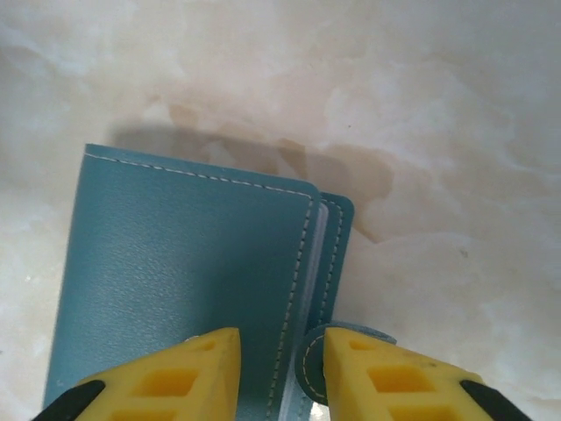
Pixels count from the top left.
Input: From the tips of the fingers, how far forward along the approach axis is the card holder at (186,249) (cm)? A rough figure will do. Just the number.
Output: 1
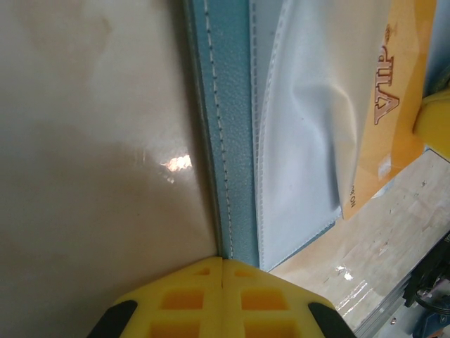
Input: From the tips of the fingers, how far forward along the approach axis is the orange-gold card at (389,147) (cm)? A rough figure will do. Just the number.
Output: 4
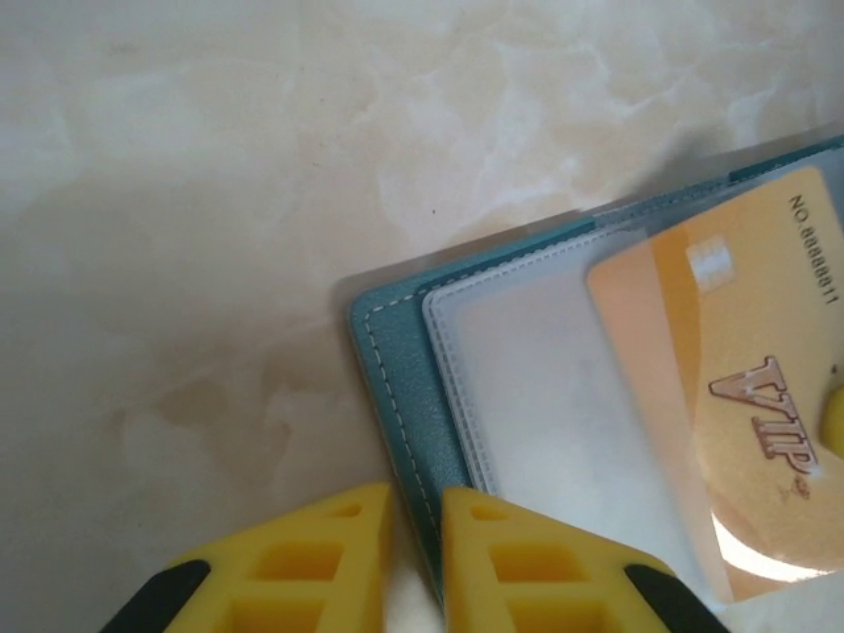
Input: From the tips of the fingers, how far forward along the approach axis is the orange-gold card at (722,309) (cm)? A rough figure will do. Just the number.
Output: 3
